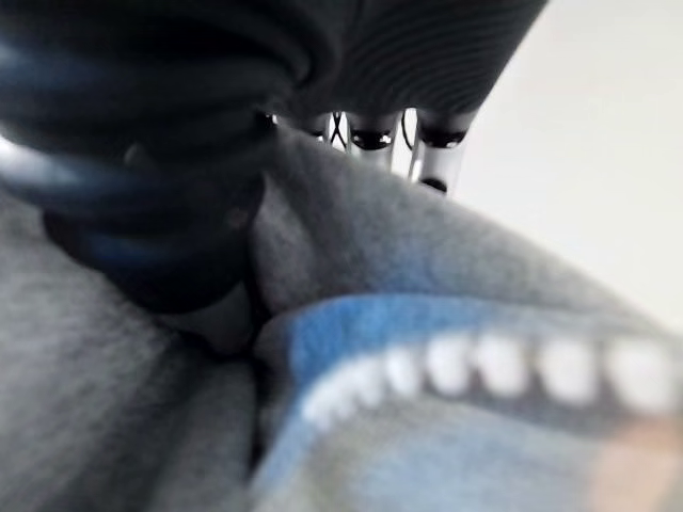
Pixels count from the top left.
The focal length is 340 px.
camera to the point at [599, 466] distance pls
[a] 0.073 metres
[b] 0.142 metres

a

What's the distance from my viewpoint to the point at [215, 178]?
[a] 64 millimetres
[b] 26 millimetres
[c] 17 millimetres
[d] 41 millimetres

a

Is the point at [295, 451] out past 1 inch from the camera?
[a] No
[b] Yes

b

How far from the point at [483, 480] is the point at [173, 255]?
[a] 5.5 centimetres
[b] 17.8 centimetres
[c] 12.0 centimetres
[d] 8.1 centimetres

d

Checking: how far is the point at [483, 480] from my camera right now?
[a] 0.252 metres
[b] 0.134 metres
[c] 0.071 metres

c

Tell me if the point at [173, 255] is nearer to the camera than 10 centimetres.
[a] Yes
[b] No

a

